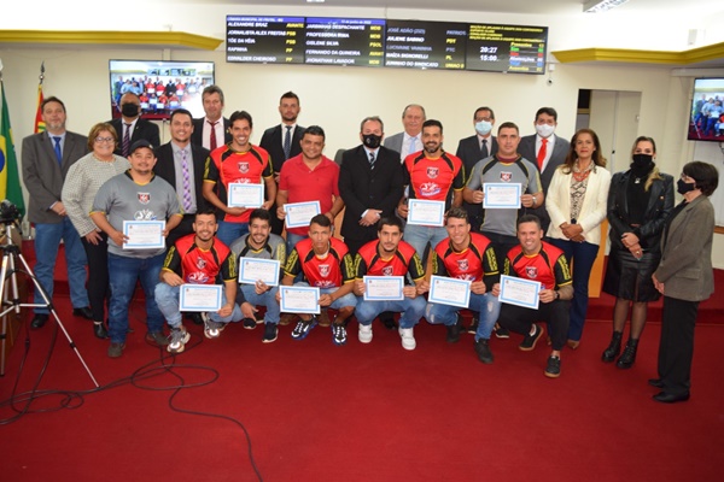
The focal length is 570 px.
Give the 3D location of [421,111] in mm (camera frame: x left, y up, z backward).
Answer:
(-527, 1144, -5008)

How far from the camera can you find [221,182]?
452 centimetres

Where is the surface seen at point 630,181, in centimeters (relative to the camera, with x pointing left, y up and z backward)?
(-193, 43, -408)

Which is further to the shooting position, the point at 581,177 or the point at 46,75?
the point at 46,75

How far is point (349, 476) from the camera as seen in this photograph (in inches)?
111

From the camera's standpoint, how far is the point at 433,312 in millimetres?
4477

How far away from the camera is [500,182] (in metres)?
4.41

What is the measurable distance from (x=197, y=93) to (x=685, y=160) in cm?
641

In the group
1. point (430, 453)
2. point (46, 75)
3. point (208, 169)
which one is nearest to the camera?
point (430, 453)

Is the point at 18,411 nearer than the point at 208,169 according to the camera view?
Yes

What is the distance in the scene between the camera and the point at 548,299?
13.2ft

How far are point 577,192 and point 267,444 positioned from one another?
2858mm

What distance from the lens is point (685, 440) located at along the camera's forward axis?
3.25 metres

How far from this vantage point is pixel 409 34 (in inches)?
279

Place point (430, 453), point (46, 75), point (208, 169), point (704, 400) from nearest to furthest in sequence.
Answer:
point (430, 453) → point (704, 400) → point (208, 169) → point (46, 75)

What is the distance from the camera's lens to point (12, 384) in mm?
3674

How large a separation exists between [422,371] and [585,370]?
1.20m

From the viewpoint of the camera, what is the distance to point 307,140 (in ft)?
14.5

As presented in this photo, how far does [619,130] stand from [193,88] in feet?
19.4

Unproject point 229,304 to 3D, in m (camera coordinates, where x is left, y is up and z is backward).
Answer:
(0.99, -0.48, -4.27)

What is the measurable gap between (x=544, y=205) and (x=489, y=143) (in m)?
0.86

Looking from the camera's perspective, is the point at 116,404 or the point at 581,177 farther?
the point at 581,177

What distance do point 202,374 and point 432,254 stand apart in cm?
193
